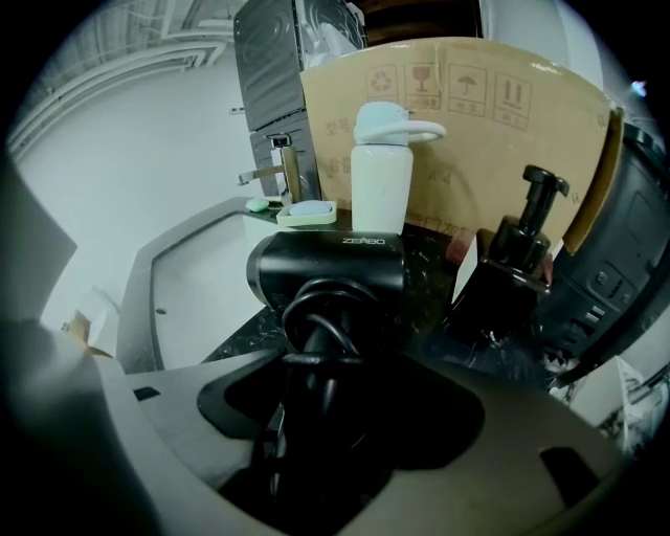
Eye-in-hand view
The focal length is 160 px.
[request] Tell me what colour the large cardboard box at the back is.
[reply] The cardboard box is tan brown.
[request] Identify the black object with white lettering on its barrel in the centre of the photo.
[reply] It is a black hair dryer.
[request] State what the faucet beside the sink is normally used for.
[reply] Supplying running water
[request] What's the depth to the white bottle seen at (382,178)? No need to be exact.
[reply] roughly 180 millimetres
[request] how far between the surface at (263,144) and the white bottle seen at (382,178)
No need to be exact.
[reply] roughly 900 millimetres
